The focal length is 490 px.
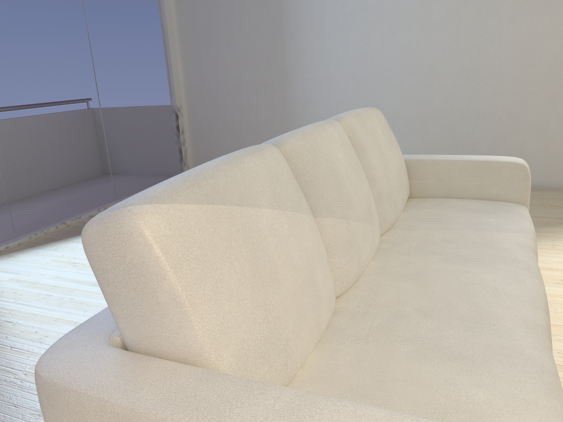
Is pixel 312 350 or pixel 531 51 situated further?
pixel 531 51

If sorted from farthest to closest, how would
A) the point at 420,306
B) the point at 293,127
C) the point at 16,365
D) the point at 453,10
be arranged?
the point at 293,127, the point at 453,10, the point at 16,365, the point at 420,306

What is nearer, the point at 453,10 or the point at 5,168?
the point at 5,168

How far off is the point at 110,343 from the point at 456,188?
1.95m

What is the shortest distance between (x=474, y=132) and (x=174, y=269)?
370 centimetres

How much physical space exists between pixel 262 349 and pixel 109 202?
3531 millimetres

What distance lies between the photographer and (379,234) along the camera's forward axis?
1.84m

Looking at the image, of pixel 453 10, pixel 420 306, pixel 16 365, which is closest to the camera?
pixel 420 306

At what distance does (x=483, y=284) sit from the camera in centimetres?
146

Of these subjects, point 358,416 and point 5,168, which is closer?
point 358,416

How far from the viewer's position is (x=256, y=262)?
102 centimetres

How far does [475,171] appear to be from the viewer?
2.36 metres

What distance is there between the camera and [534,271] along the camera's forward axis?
1.57 m

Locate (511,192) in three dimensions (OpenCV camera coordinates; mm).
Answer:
(1096, -90, 2323)

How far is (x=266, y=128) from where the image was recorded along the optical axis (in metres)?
4.73

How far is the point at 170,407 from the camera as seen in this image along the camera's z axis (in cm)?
72

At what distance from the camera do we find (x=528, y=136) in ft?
12.6

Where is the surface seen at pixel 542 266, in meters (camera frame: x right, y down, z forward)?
(1.33, 0.28, 2.48)

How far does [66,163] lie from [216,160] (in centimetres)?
304

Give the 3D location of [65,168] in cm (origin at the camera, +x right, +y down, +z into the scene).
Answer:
(-165, -32, 373)

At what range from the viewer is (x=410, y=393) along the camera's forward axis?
3.28 ft

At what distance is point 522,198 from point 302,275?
1.59 metres

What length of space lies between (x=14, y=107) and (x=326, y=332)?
298 centimetres
